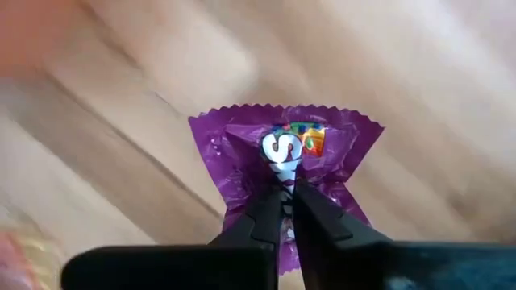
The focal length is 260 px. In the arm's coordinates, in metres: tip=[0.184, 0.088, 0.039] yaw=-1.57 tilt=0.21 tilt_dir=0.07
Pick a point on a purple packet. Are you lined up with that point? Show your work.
Purple packet: at (281, 161)
Where the gripper would land: (281, 160)
Offset right in the image ≈ -0.004 m
Offset up in the image ≈ 0.013 m
Image right, in the arm's axes = (cos(yaw), sin(yaw)) = (cos(-1.57), sin(-1.57)) = (0.001, -1.000)
Image up, in the arm's axes = (-sin(yaw), cos(yaw)) = (1.000, 0.001)
Move = offset right * image right + offset up * image up = -0.004 * (0.001, -1.000) + 0.013 * (1.000, 0.001) = (0.013, 0.004) m
New position = tip + move = (0.184, 0.088) + (0.013, 0.004) = (0.197, 0.092) m
Distance to move = sqrt(0.013^2 + 0.004^2) = 0.014 m
Lined up (within 0.02 m)? 0.014 < 0.02, so yes
